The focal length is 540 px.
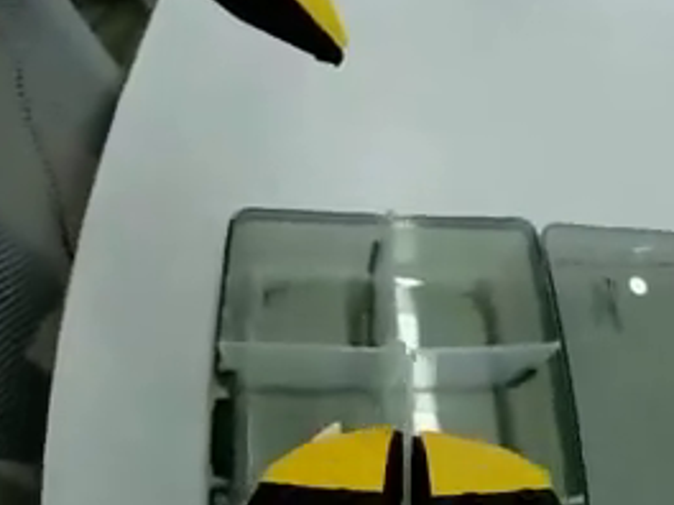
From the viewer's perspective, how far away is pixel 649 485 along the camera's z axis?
16.6 centimetres

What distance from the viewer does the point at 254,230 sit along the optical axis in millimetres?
197

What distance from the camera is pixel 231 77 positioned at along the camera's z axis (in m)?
0.290

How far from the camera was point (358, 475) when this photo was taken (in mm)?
89

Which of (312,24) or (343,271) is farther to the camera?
(343,271)

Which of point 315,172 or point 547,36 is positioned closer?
point 315,172

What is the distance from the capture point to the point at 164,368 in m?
0.212

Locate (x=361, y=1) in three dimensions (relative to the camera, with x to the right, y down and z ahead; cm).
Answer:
(1.3, -16.6, 33.0)

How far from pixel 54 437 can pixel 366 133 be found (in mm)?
210

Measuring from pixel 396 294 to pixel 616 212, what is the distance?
0.432 ft

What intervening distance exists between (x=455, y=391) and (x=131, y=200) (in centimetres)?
17.2

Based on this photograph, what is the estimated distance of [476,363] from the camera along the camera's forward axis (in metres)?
0.180

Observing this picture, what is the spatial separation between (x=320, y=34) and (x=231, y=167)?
134mm

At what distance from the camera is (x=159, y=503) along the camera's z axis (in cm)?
18.6

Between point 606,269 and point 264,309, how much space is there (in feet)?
0.483

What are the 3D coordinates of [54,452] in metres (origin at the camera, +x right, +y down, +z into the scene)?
(-0.117, 0.084, 0.190)

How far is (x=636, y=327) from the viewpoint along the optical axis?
19.9cm

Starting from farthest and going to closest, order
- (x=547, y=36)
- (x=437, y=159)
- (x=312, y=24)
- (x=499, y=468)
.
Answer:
1. (x=547, y=36)
2. (x=437, y=159)
3. (x=312, y=24)
4. (x=499, y=468)

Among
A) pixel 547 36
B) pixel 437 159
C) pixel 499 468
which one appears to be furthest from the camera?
pixel 547 36

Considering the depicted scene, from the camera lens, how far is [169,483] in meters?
0.190

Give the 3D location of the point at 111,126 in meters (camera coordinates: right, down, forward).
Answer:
(-0.132, -0.069, 0.286)

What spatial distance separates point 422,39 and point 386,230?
0.174 metres

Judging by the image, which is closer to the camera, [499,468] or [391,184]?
[499,468]
